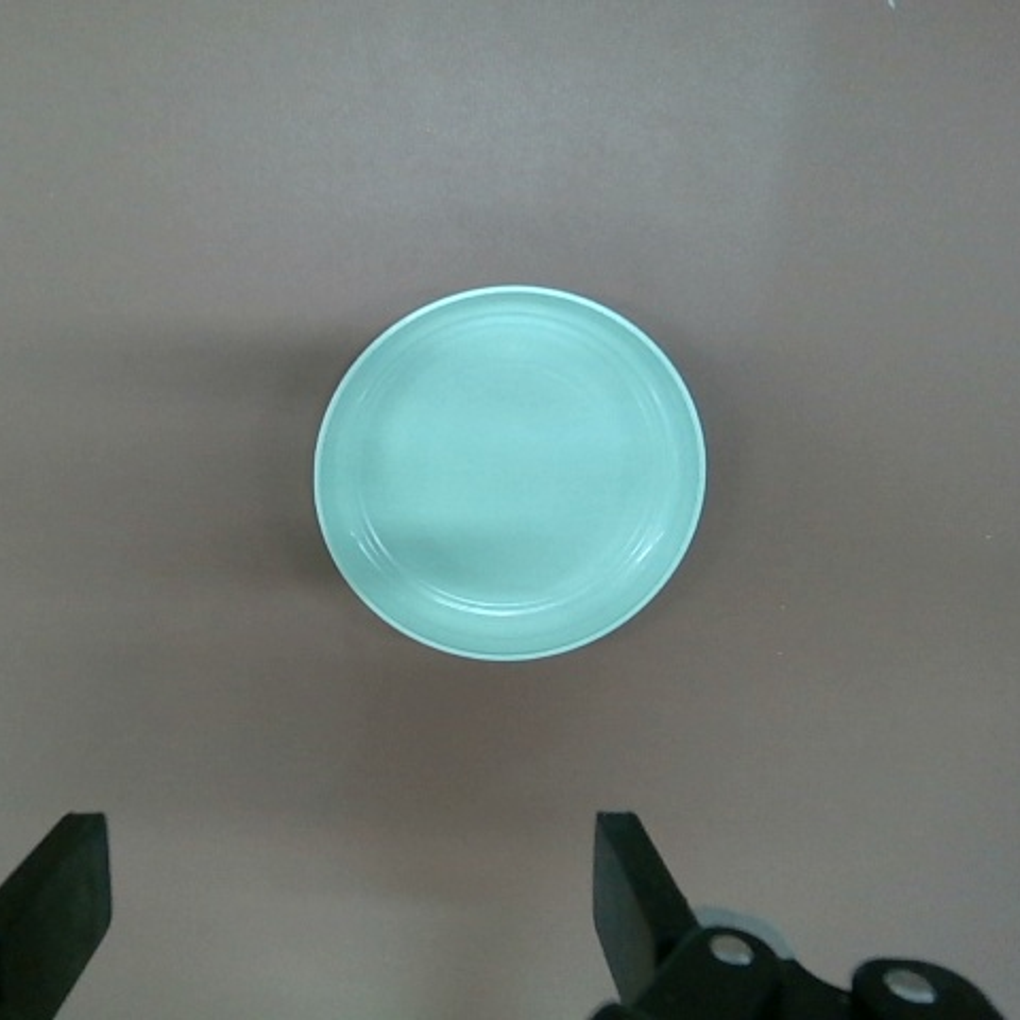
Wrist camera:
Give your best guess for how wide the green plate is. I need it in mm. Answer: 196
